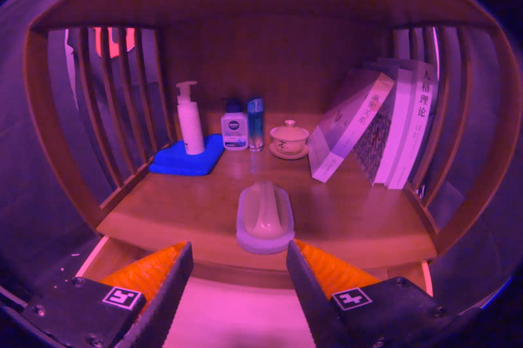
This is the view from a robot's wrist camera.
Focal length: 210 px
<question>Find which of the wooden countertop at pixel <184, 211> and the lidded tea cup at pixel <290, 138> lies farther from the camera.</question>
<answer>The lidded tea cup</answer>
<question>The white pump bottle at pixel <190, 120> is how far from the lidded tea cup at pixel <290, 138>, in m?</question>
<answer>0.213 m</answer>
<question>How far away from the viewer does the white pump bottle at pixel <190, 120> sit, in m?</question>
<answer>0.427 m</answer>
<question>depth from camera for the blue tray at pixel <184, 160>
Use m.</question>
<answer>0.412 m</answer>
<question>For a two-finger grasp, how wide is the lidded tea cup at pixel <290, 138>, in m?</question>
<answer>0.075 m</answer>
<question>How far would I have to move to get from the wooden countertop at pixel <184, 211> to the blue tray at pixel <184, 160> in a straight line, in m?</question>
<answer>0.140 m</answer>
